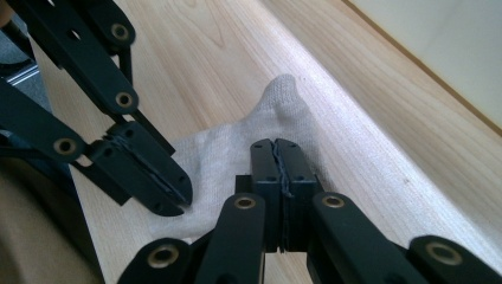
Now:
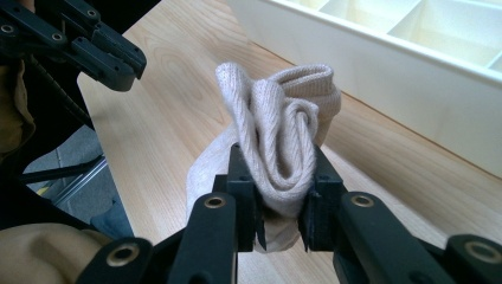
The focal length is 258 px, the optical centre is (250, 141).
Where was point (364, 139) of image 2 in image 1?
[412, 110]
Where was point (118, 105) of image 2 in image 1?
out of view
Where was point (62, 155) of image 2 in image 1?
out of view
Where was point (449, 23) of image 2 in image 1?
out of view
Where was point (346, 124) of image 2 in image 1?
[391, 87]
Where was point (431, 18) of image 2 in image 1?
out of view
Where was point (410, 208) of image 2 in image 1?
[457, 208]
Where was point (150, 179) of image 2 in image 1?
hidden
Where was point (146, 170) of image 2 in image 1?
hidden
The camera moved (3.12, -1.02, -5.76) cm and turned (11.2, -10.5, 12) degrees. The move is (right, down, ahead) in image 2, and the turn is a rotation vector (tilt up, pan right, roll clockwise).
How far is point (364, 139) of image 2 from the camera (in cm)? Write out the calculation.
Same point in image 1: (412, 110)
Lens distortion: small
Corrected for the turn = (412, 110) rotated by (-11.2, 10.5, -12) degrees = (477, 117)
Shift in x = 477 - 364 = 113 px
Pixels from centre = 477 - 250 = 227 px
Depth = (focal length * move right - pixels from centre * move ahead) / shift = (258 * 3.12 - 227 * (-5.76)) / 113 = (804.96 - (-1307.52)) / 113 = 2112.48 / 113 = 18.7 cm
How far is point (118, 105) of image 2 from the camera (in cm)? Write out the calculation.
Same point in image 1: out of view, so can't triangulate
Depth ≈ 33.4 cm
